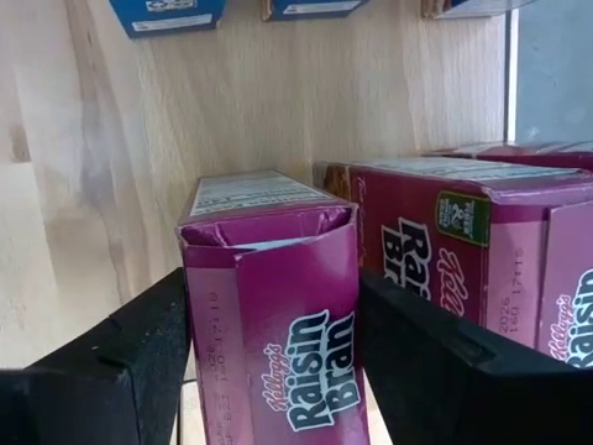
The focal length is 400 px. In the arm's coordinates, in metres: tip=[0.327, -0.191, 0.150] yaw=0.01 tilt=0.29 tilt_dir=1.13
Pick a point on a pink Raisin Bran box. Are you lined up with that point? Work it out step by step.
Pink Raisin Bran box: pixel (267, 233)
Where the gripper would land: (280, 288)
Gap right in the picture ≈ -0.007 m
Gap up in the picture ≈ 0.018 m
Picture right, in the arm's axes = (cos(yaw), sin(yaw)) = (cos(0.01), sin(0.01)) = (1.000, 0.010)
Picture up, in the arm's axes = (-sin(yaw), cos(yaw)) = (-0.010, 1.000)
Move = gap right · picture right + gap up · picture up = -0.007 · (1.000, 0.010) + 0.018 · (-0.010, 1.000) = (-0.007, 0.018) m
Target = tip + move = (0.327, -0.191) + (-0.007, 0.018) = (0.320, -0.173) m
Distance to move = √((-0.007)² + 0.018²) = 0.019 m
Lined up (within 0.02 m)? 0.019 < 0.02, so yes
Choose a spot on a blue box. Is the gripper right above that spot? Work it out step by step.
Blue box: pixel (185, 20)
Where the gripper would land: (280, 288)
Gap right in the picture ≈ -0.025 m
Gap up in the picture ≈ 0.094 m
Picture right, in the arm's axes = (cos(yaw), sin(yaw)) = (cos(0.01), sin(0.01)) = (1.000, 0.010)
Picture up, in the arm's axes = (-sin(yaw), cos(yaw)) = (-0.010, 1.000)
Move = gap right · picture right + gap up · picture up = -0.025 · (1.000, 0.010) + 0.094 · (-0.010, 1.000) = (-0.026, 0.094) m
Target = tip + move = (0.327, -0.191) + (-0.026, 0.094) = (0.301, -0.097) m
Distance to move = √((-0.026)² + 0.094²) = 0.098 m
Lined up (within 0.02 m)? 0.098 ≥ 0.02, so no
